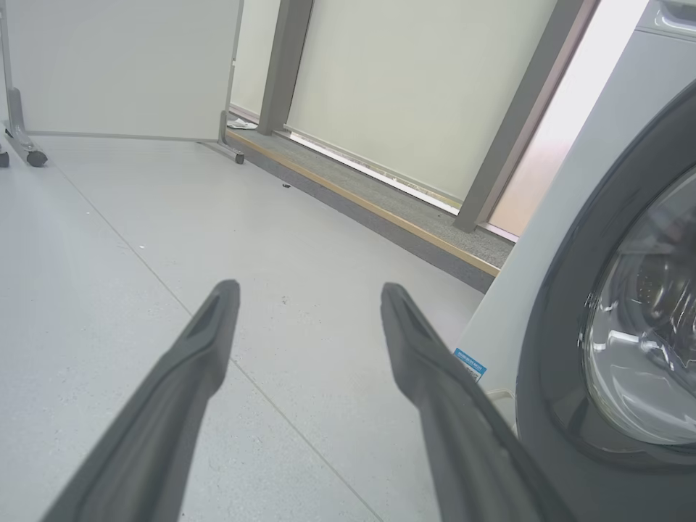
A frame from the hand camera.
Measured in 3D, the distance from the spot at <513, 170> to the spot at <375, 328> is 0.9 metres.
The camera's distance to the spot at <513, 170> comes out to 1.5 metres.
Seen from the camera, the spot at <380, 270> lies at a depth of 1.4 metres.
